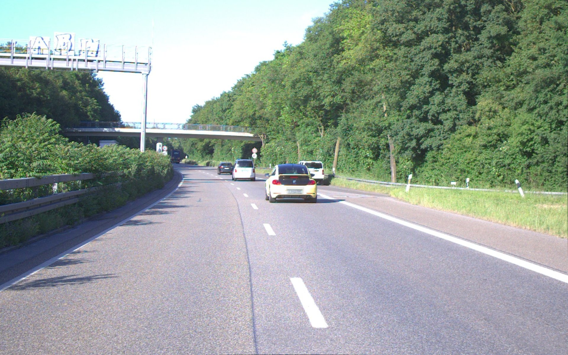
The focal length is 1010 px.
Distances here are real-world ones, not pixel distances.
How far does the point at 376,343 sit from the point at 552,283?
5295mm

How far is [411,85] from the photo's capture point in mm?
61927

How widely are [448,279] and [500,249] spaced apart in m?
5.37

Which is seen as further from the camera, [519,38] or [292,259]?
[519,38]

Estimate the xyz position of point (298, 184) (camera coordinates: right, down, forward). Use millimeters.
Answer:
(584, 378, 36784)

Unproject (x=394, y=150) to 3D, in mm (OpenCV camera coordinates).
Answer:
(7973, -1652, 72009)

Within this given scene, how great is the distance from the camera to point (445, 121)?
61.5m

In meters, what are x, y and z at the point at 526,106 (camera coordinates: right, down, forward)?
(13.41, -3.65, 55.69)

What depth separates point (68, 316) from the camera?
391 inches

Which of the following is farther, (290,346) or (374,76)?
(374,76)

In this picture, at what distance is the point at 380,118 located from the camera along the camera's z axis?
72743mm

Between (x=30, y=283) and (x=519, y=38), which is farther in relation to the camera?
(x=519, y=38)

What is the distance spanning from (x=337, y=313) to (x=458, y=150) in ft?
164

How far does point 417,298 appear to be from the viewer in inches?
455

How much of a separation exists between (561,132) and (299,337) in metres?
43.1

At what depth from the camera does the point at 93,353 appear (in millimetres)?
8038

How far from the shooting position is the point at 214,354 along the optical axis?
8143 mm

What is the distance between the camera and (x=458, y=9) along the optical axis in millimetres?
59973

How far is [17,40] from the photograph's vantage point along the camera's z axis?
70198 millimetres

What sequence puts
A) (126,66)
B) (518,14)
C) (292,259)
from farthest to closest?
(126,66)
(518,14)
(292,259)

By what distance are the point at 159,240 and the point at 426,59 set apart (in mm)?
42882

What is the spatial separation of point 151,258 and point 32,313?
18.9 ft

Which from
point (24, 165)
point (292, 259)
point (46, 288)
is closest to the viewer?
point (46, 288)
